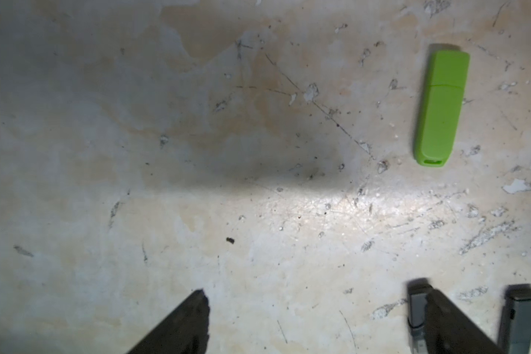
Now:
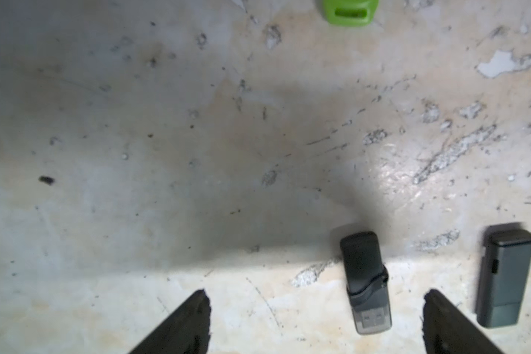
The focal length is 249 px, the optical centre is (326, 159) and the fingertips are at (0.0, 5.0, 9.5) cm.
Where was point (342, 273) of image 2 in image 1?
[405, 311]
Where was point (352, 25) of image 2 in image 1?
[431, 166]
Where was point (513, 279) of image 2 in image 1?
[524, 324]
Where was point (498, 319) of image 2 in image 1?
[513, 353]
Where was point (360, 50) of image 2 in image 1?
[432, 176]
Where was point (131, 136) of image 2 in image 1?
[287, 217]
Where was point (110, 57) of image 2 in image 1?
[287, 173]
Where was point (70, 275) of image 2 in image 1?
[225, 301]
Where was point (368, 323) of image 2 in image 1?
[421, 349]
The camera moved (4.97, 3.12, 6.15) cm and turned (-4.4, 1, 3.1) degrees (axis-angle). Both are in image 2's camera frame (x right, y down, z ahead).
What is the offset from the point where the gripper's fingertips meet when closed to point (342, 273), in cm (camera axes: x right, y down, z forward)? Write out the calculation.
In image 1: (405, 311)
Lens distortion: small
With the camera's turn undone = (405, 311) rotated by (4.4, -1, -3.1) degrees = (404, 281)
Parallax in x = 404 − 342 = 62 px
Pixels from centre = 404 − 326 = 78 px
Depth = (focal length × move right − pixels from centre × move ahead) ÷ parallax = (249 × 4.97 − 78 × 6.15) ÷ 62 = (1237.53 − 479.7) ÷ 62 = 757.83 ÷ 62 = 12.2 cm
Right of the camera ≈ 0.8 cm
Down from the camera ≈ 5.2 cm
Offset = (right, down, depth) − fingertips = (0.8, 5.2, 12.2) − (0.0, 5.0, 9.5) = (0.8, 0.2, 2.7) cm
Between the fingers? no
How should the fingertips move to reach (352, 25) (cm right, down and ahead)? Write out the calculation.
In image 1: (431, 166)
Lens distortion: small, but non-square pixels can throw off triangulation
Depth ≈ 8.2 cm
Right of the camera ≈ 0.9 cm
Down from the camera ≈ -4.2 cm
Offset = (right, down, depth) − fingertips = (0.9, -4.2, 8.2) − (0.0, 5.0, 9.5) = (0.9, -9.2, -1.3) cm
Between the fingers? no
